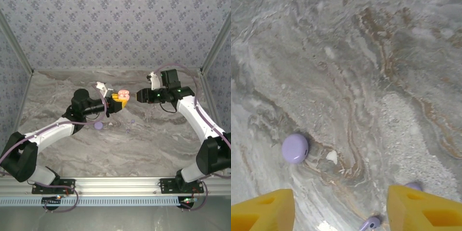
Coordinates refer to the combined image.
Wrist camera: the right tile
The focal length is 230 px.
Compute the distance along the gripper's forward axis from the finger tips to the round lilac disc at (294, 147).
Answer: Estimated 23.3 centimeters.
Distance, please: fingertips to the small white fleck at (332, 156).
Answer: The gap is 25.7 centimeters.
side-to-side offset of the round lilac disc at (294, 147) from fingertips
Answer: 7.0 centimeters to the left, more or less.
